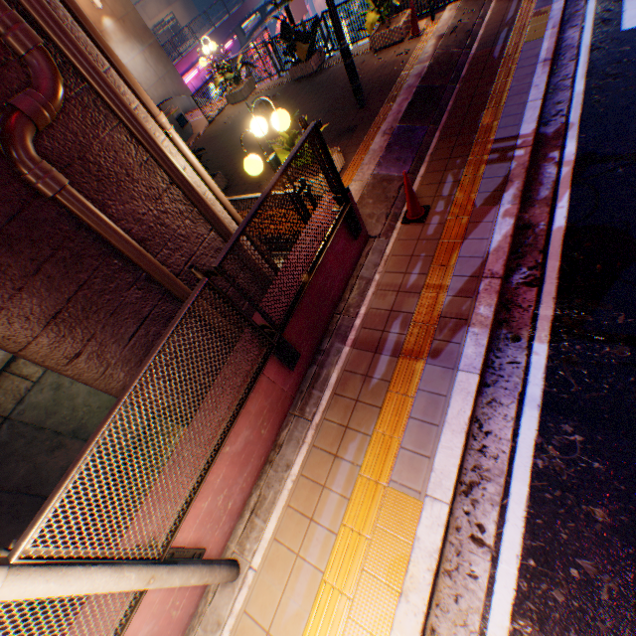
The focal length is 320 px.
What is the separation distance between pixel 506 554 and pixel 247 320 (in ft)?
10.4

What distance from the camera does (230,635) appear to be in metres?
3.17

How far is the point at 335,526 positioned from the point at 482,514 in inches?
56.9

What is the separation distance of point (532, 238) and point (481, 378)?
2259 mm

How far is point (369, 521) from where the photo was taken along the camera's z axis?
3.21 metres

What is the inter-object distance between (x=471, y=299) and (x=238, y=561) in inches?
162

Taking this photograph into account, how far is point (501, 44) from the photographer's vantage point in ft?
24.4

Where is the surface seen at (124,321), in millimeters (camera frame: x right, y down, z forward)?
(-2341, 42, 3852)

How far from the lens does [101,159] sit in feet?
11.3

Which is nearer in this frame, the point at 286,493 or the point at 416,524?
the point at 416,524

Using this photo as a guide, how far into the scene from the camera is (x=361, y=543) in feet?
10.3

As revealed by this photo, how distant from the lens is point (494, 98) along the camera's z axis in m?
6.31

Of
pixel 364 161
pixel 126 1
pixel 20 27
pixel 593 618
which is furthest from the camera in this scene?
pixel 126 1

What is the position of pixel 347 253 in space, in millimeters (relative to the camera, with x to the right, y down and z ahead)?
(459, -1005, 4984)

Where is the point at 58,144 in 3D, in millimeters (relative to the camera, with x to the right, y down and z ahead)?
(-2563, -1710, 3137)

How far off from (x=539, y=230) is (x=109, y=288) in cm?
565

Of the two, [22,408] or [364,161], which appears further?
[22,408]

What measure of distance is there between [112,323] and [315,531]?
3.27m

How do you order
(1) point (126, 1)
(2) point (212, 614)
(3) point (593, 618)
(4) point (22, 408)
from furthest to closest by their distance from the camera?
(1) point (126, 1), (4) point (22, 408), (2) point (212, 614), (3) point (593, 618)

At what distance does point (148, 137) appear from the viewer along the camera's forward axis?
3494 millimetres

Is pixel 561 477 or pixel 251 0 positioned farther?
pixel 251 0

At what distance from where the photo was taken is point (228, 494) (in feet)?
11.6

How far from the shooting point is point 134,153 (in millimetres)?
3705
